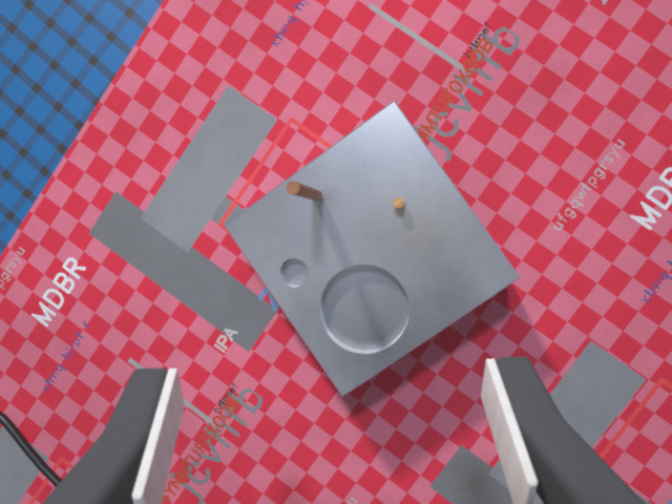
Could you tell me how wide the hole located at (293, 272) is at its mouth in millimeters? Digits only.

12

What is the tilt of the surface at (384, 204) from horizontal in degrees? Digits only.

0

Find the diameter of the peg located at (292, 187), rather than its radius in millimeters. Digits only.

4

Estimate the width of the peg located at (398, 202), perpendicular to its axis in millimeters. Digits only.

4

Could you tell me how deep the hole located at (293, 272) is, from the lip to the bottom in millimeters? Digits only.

6

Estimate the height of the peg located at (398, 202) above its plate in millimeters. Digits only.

8

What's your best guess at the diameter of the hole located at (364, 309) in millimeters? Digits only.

36

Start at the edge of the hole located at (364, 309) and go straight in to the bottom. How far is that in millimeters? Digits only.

7

